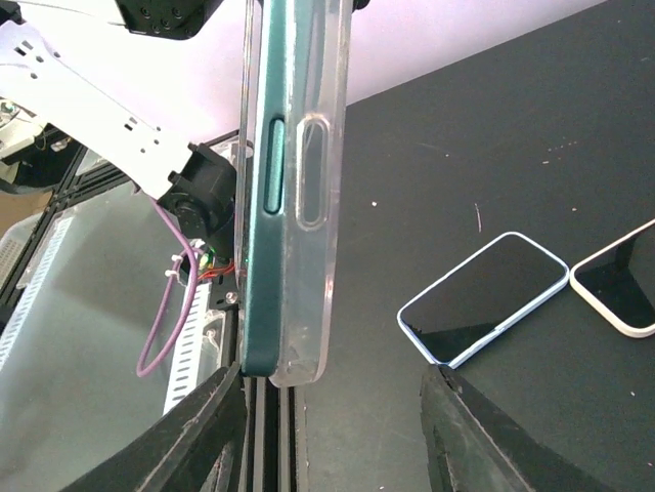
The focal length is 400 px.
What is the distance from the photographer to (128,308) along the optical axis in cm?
58.0

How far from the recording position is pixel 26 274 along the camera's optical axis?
76.4 cm

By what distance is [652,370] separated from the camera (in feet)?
0.968

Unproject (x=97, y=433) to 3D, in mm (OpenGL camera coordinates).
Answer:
(-264, -217, -464)

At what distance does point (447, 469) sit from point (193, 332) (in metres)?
0.465

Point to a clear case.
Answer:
[312, 205]

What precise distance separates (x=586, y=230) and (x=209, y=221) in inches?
15.48

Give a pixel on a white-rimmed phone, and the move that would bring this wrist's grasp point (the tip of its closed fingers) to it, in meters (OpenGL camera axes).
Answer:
(620, 287), offset (0.249, -0.001, -0.240)

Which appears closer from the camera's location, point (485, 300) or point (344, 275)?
point (485, 300)

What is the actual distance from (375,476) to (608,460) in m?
0.168

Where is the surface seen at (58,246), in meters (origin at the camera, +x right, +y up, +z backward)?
(-0.519, 0.002, -0.778)

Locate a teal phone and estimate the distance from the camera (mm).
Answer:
(263, 205), 74 mm

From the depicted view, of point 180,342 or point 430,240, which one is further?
point 180,342

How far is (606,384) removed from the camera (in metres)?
0.300

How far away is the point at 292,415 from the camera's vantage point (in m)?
0.387

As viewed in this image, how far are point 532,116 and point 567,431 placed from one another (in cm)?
37.3

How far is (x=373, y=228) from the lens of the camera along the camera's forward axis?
491 millimetres

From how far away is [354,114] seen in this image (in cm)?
65.8

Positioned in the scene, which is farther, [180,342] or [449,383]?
[180,342]

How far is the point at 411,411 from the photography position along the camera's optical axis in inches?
13.56
